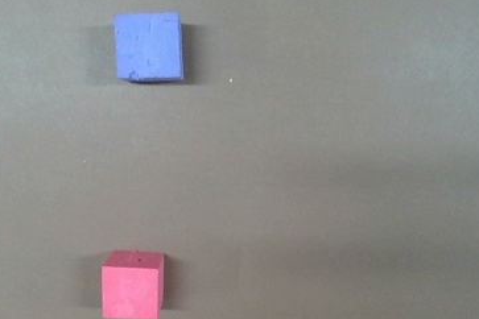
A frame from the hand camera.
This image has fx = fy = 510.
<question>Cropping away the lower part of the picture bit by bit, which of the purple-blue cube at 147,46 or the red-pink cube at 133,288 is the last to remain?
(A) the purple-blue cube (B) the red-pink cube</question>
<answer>(A)</answer>
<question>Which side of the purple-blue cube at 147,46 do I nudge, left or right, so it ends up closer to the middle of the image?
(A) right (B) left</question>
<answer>(B)</answer>
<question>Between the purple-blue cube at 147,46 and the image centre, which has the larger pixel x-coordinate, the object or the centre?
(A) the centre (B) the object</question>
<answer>(A)</answer>
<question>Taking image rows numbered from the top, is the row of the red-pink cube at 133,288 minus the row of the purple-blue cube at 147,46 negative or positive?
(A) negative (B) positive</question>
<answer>(B)</answer>
